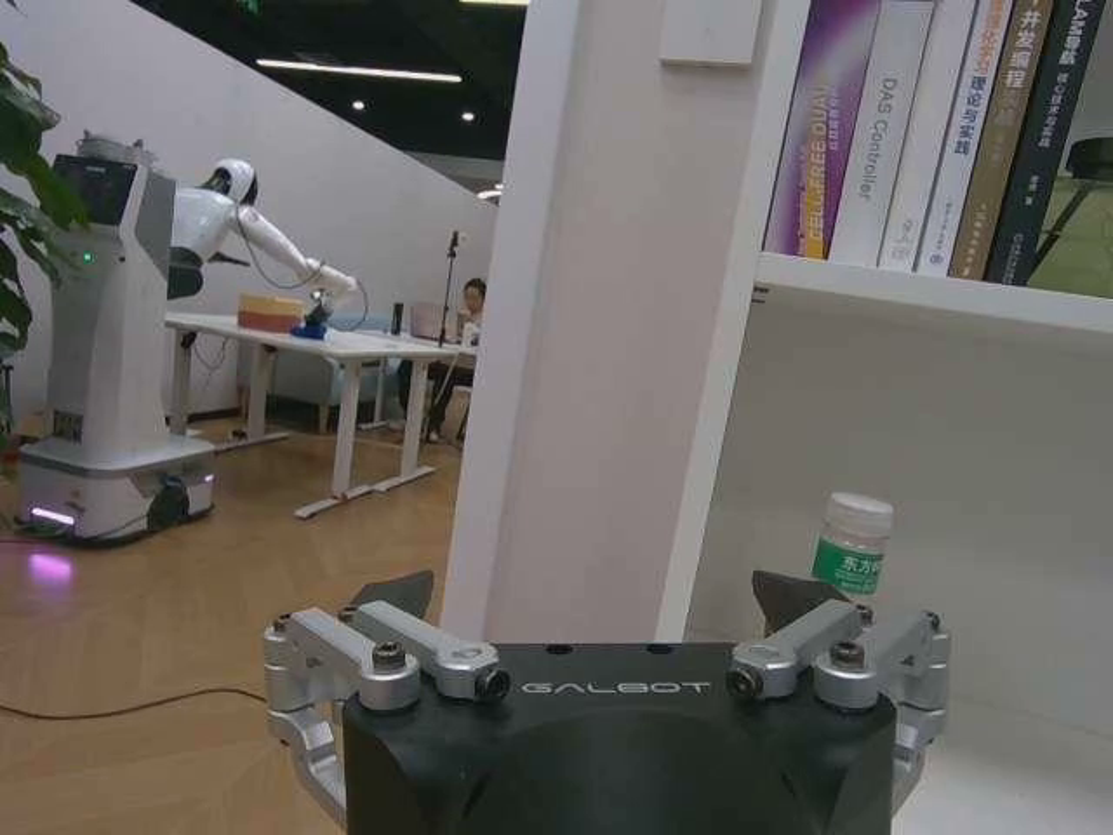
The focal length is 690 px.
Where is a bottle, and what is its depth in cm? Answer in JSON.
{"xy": [853, 543], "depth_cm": 43.0}
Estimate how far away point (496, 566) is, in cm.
74.5
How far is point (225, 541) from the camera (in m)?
2.54
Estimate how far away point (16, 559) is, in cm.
214.9
